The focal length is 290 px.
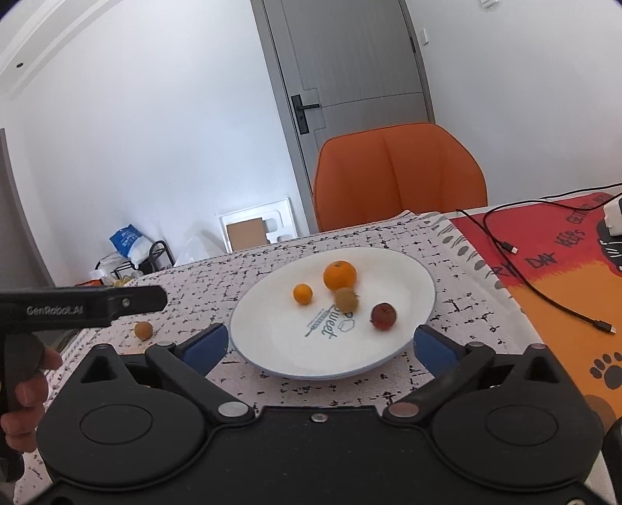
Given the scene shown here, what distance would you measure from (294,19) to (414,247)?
63.94 inches

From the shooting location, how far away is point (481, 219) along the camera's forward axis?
443 mm

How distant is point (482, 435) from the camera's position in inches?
1.70

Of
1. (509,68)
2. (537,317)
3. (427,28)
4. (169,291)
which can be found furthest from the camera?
(427,28)

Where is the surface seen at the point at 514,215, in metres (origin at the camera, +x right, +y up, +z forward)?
(0.349, 0.075, 0.432)

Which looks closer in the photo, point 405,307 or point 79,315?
point 79,315

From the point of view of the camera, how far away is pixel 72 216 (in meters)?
1.738

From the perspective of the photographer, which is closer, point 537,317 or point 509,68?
point 537,317

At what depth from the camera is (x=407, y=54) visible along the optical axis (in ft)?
4.374

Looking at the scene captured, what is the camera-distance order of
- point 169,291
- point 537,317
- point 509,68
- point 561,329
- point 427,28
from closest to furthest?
1. point 561,329
2. point 537,317
3. point 169,291
4. point 509,68
5. point 427,28

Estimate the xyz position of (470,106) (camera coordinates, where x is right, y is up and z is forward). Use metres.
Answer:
(0.679, 0.677, 1.053)

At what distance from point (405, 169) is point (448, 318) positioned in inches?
23.21

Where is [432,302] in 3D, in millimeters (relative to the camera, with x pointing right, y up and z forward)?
(96, -39, 233)

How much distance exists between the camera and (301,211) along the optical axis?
176.3cm

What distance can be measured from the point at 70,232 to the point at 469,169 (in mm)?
2773

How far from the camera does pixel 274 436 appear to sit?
0.049m

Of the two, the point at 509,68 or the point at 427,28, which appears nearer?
the point at 509,68

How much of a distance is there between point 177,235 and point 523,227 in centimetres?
195.9

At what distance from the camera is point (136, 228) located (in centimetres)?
181.3

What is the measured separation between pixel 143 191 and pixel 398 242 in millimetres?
1899

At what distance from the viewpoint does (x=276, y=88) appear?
4.722 ft

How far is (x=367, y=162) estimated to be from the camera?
2.430 ft

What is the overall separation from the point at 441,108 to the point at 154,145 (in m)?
1.762
